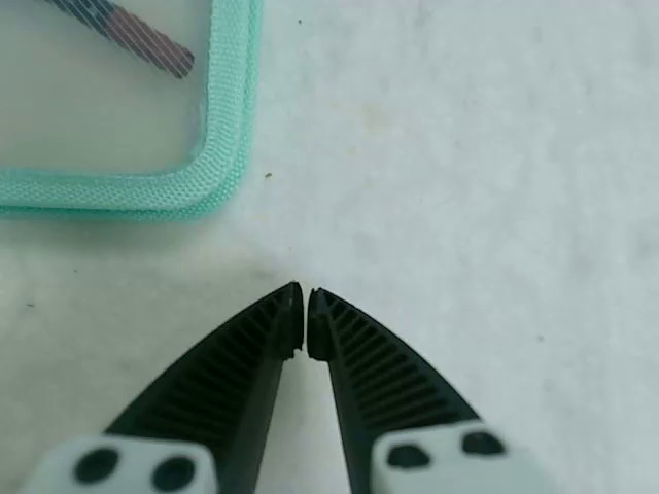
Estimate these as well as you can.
The distance from the camera to the spot at x=313, y=460 is 14 cm.
Measured in 3D, the distance from the spot at x=617, y=20 to the spot at x=463, y=303 is 11 cm.
Looking through the camera, the spot at x=463, y=303 is about 15 cm away.
